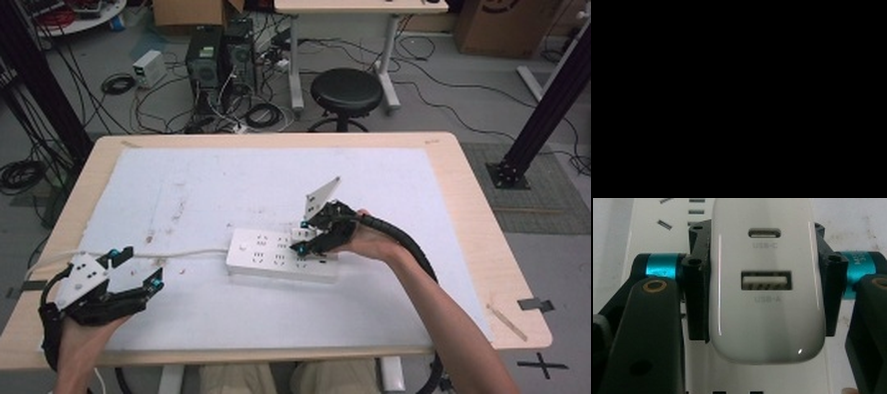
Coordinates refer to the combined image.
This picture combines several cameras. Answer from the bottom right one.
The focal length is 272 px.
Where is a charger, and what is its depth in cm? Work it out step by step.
Pixel: (768, 274)
Edge pixels: (711, 274), (818, 274)
Size in the image = 818 - 711 = 107 px
Real size ≈ 3.4 cm
Distance from the camera = focal length · real size / size in the image = 272 · 3.4 / 107 = 8.6 cm
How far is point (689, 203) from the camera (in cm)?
12.9
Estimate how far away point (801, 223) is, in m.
0.09
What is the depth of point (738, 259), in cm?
8.8
